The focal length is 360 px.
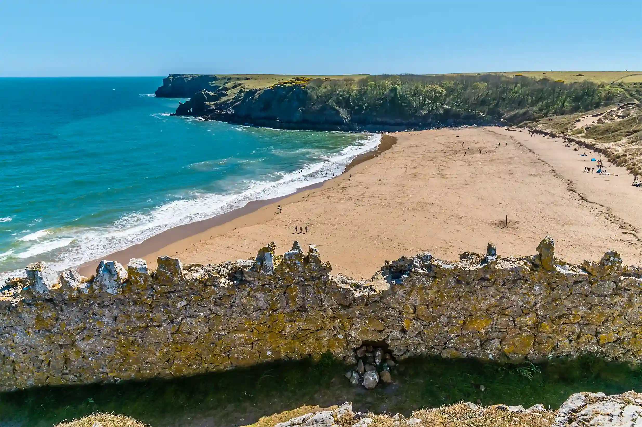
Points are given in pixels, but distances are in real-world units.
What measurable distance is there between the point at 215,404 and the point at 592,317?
8.48 meters

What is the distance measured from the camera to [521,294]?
773cm

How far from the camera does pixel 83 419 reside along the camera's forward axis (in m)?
6.96

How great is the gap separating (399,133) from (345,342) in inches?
2828

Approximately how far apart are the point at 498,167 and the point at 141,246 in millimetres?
37739

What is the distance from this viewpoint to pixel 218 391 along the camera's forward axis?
7.75 metres

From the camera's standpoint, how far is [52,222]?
2759 cm

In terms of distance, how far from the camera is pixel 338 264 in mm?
20500

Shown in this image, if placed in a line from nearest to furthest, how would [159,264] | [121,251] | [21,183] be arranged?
1. [159,264]
2. [121,251]
3. [21,183]

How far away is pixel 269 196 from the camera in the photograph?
34.5 meters

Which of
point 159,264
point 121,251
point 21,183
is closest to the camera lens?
point 159,264

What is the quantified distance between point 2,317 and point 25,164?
49.4 m

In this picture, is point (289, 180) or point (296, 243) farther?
point (289, 180)

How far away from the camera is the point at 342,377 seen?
26.2 ft

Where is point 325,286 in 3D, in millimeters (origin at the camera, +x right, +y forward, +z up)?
(105, 7797, -1600)

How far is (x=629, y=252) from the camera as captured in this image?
2031 centimetres

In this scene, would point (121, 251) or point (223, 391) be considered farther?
point (121, 251)

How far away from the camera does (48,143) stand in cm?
5912

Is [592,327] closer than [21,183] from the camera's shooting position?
Yes

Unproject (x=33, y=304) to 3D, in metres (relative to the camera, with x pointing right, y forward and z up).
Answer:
(-5.69, 7.05, -1.81)

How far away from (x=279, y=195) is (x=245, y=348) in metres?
27.3

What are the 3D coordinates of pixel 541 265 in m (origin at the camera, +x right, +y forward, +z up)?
(4.74, 7.63, -1.13)

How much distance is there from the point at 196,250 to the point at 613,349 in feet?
68.1
